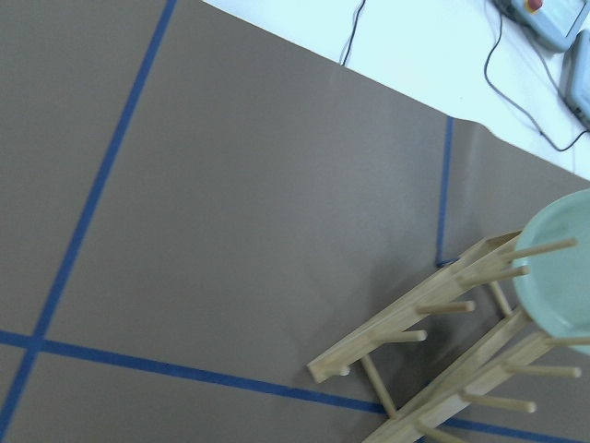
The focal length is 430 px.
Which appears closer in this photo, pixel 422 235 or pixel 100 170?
pixel 100 170

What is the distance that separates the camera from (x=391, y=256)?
519 mm

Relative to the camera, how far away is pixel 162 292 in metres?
0.41

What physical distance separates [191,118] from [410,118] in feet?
0.98

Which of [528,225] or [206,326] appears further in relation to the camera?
[528,225]

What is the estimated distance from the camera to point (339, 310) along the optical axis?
475 mm

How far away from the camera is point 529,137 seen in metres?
0.84

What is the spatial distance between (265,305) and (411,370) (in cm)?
18.9

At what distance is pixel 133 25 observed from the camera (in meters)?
0.46

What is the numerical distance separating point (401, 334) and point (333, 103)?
0.29m

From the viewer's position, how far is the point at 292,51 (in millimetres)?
540

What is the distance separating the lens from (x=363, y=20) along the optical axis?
74.9 cm

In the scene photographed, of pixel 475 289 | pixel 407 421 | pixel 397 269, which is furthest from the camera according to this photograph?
pixel 475 289

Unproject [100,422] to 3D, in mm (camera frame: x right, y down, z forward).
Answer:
(-165, 167, 361)

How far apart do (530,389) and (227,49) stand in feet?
1.86

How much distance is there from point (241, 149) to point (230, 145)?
14 millimetres

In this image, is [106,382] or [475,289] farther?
[475,289]

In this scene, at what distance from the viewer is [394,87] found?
2.423 ft

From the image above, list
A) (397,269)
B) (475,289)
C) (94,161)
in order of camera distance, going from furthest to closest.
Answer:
(475,289) → (397,269) → (94,161)

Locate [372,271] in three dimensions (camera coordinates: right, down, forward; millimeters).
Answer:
(91, 56, 503)

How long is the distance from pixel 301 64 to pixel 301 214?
0.648 feet

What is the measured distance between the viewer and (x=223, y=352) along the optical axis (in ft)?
1.36

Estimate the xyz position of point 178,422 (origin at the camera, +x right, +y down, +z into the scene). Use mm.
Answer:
(-105, 178, 385)
